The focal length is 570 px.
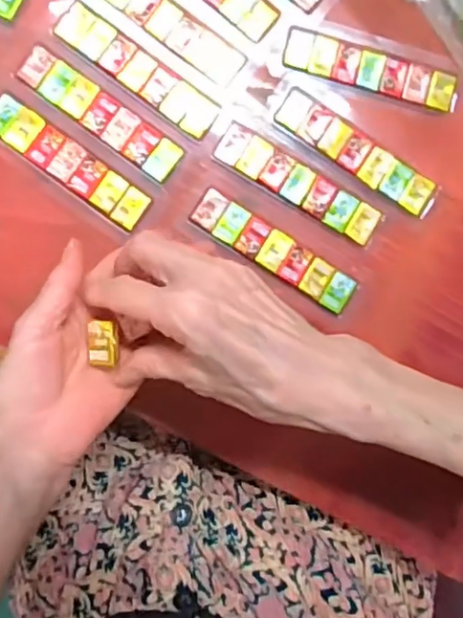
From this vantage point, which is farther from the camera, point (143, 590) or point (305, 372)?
point (143, 590)

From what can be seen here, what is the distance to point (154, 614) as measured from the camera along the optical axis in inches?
14.51

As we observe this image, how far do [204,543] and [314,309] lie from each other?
17.2 centimetres

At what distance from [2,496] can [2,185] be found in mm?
193

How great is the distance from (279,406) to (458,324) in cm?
19.7

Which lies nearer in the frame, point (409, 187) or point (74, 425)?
point (74, 425)

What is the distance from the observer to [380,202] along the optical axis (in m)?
0.39

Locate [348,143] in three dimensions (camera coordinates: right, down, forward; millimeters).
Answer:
(79, -113, 389)

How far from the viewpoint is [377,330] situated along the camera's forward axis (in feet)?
1.32

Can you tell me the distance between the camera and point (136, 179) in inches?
14.59

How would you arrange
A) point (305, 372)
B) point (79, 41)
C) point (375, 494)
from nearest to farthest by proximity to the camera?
point (305, 372)
point (79, 41)
point (375, 494)

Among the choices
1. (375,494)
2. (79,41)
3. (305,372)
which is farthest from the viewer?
(375,494)

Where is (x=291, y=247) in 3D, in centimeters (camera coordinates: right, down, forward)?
(4.0, -4.3, 38.7)

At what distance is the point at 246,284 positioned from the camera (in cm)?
28.8

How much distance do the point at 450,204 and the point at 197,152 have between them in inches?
7.08

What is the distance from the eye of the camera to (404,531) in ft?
1.37

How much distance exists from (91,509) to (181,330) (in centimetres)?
22.7

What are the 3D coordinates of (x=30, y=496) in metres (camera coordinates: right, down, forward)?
(-0.104, 0.095, 0.298)

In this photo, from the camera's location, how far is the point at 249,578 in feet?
1.25

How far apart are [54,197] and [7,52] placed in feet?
0.33

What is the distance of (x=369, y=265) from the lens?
1.304ft

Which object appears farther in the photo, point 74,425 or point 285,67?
point 285,67

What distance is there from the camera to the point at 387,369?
11.86 inches
